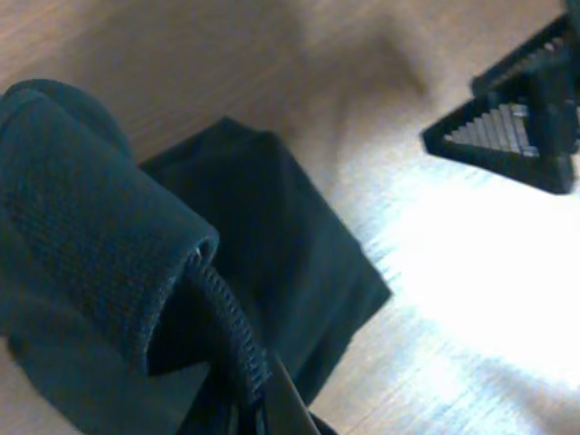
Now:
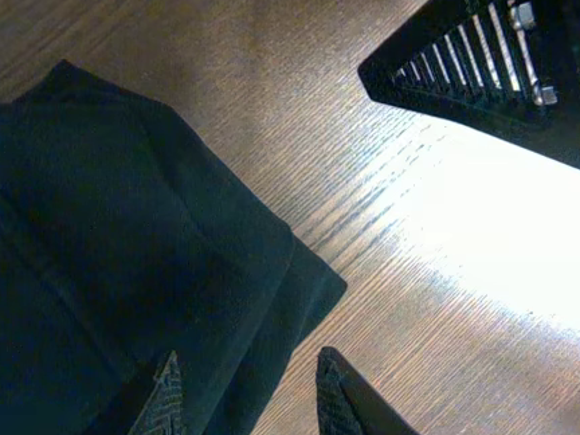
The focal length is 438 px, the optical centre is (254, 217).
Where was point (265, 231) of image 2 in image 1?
[344, 242]
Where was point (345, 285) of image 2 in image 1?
[390, 292]
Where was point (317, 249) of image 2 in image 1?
[372, 264]
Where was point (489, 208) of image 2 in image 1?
[492, 251]
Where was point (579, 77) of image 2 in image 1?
[548, 149]
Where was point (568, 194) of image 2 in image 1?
[548, 248]
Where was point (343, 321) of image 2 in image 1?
[386, 321]
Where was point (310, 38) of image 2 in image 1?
[377, 121]
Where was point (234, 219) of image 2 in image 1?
[325, 231]
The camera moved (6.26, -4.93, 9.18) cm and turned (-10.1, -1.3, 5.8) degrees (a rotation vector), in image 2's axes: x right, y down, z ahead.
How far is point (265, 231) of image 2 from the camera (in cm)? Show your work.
Same point in image 1: (344, 242)
Lens distortion: small
Without the rotation = (344, 242) rotated by (10.1, 1.3, -5.8) degrees = (353, 155)
Shift in x = 353 - 265 = 88 px
Pixels from centre = 353 - 254 = 99 px
Depth = (focal length * move right - pixels from centre * move ahead) / shift = (438 * 6.26 - 99 * 9.18) / 88 = (2741.88 - 908.82) / 88 = 1833.06 / 88 = 20.8 cm
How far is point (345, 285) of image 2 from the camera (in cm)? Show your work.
Same point in image 1: (390, 292)
Lens distortion: small
Without the rotation = (390, 292) rotated by (10.1, 1.3, -5.8) degrees = (402, 200)
Shift in y = 200 - 285 = -85 px
Pixels from centre = 200 - 217 = -17 px
Depth = (focal length * move down - pixels from centre * move ahead) / shift = (438 * (-4.93) - (-17) * 9.18) / (-85) = (-2159.34 - (-156.06)) / (-85) = -2003.28 / (-85) = 23.6 cm
